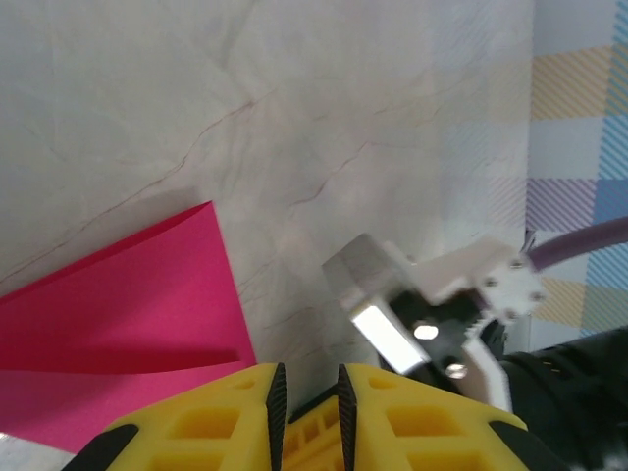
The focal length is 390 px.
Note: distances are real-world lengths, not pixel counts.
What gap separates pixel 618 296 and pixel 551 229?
0.139 meters

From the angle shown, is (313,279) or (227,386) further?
(313,279)

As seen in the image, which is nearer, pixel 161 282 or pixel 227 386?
pixel 227 386

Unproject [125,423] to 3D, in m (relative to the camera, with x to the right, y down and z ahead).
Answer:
(-0.031, 0.031, 0.064)

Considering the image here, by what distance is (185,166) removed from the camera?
0.410 feet

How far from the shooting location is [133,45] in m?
0.108

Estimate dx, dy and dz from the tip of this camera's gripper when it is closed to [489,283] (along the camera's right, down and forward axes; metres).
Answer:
(0.051, -0.022, 0.017)

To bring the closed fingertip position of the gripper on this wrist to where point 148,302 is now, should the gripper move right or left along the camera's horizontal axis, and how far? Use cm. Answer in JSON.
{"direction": "left", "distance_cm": 5.0}

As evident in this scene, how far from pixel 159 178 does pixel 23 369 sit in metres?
0.061

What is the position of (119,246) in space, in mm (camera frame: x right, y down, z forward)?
(-54, 3, 110)

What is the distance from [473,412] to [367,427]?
0.75 inches

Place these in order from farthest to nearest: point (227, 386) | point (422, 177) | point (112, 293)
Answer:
point (422, 177) > point (112, 293) > point (227, 386)

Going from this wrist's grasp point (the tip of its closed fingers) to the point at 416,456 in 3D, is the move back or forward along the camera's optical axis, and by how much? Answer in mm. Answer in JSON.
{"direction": "back", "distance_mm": 36}

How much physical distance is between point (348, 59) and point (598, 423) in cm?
18.4

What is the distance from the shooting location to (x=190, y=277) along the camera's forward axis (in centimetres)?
12.9

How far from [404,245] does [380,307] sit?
0.459 ft

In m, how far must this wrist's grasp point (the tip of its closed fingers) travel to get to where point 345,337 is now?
0.124

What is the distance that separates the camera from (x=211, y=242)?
13.4 centimetres

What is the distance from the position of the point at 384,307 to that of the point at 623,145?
55.7 centimetres

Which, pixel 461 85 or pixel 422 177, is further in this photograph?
pixel 461 85

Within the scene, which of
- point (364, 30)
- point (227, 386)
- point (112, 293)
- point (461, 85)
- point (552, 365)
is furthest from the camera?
point (461, 85)

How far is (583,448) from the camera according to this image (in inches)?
5.47

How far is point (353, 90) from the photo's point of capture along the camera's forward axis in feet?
0.630

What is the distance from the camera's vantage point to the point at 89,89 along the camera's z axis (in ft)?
0.330

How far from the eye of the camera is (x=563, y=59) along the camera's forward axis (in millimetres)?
499

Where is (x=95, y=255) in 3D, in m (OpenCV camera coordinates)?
(-0.059, 0.005, 0.106)

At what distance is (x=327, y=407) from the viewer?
0.172 m
